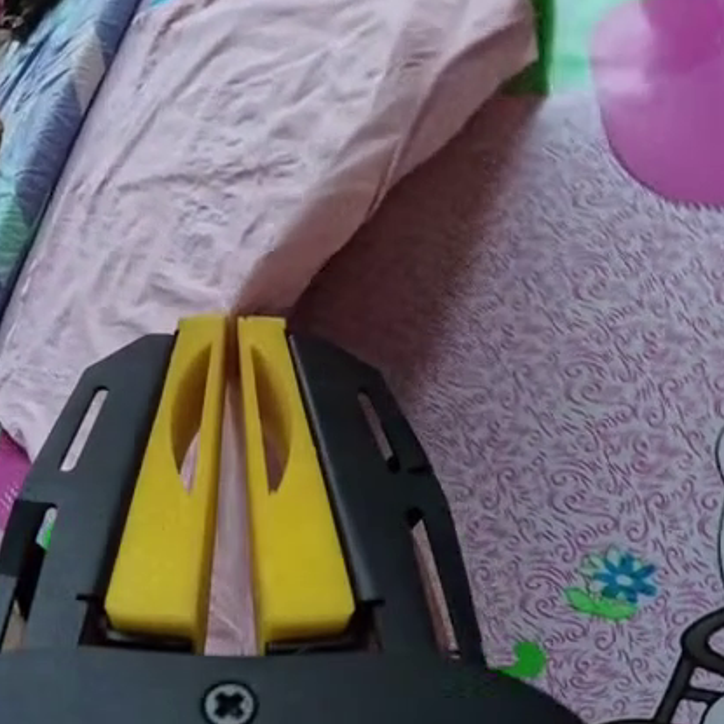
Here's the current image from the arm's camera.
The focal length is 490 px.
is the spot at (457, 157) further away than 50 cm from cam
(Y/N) N
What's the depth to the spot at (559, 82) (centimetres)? Close to 28.1 cm.
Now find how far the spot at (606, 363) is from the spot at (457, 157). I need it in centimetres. Around 16.1 cm, point to point.
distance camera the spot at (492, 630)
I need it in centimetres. Estimated at 23.2 cm.
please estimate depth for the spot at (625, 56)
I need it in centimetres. Approximately 26.0 cm.
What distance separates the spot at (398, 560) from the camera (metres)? 0.072 m, roughly.
